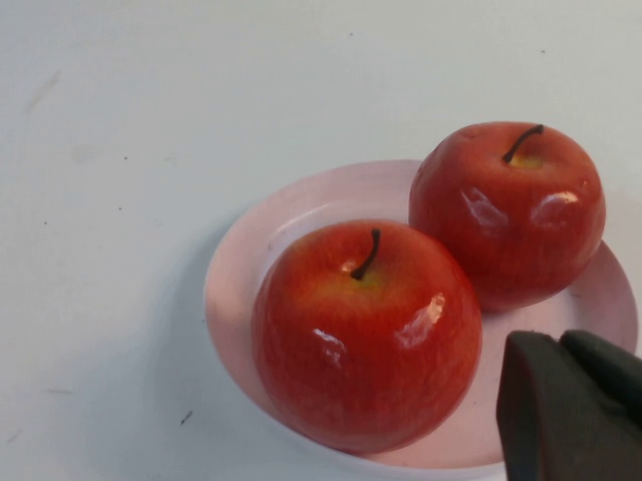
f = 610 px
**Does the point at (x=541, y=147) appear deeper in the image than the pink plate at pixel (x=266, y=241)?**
No

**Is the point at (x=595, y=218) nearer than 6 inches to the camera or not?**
No

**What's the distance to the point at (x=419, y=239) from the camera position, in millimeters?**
Around 215 millimeters

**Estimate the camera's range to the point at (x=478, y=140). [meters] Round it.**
Around 0.25 meters

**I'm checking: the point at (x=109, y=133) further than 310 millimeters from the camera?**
Yes

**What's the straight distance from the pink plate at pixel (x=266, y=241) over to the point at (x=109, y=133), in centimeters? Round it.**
Around 16 centimeters

